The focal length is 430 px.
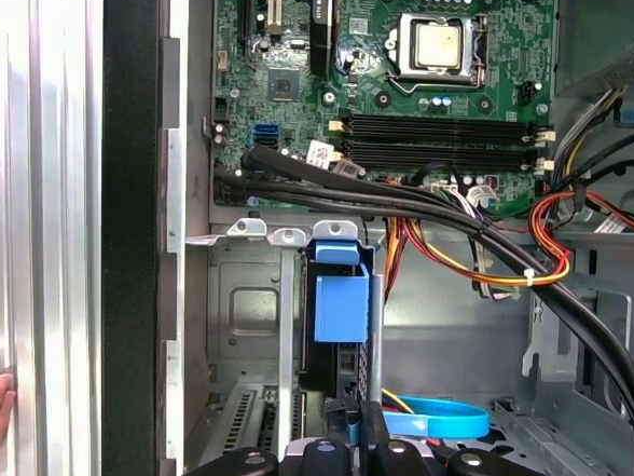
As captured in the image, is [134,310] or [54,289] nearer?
[134,310]

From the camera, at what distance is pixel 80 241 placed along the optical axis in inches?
12.53

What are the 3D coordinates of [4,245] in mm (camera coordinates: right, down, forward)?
(-230, 6, 317)

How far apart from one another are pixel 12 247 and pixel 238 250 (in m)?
0.167

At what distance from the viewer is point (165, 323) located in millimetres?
154

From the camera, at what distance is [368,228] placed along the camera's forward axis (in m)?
0.263

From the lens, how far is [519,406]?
32.8 cm

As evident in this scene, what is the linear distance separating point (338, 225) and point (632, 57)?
0.222 meters

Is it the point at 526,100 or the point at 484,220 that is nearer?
the point at 484,220

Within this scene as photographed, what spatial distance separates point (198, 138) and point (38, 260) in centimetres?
16.4

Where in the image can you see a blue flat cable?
(441, 420)

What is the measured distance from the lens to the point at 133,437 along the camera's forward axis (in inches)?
5.86

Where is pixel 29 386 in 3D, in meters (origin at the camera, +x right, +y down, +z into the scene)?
(-0.216, 0.112, 0.320)

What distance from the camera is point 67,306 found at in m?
0.319

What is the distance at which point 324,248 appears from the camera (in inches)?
6.44

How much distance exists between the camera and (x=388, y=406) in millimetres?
221

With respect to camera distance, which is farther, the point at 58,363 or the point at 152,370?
the point at 58,363

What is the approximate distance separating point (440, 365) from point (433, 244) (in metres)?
0.095
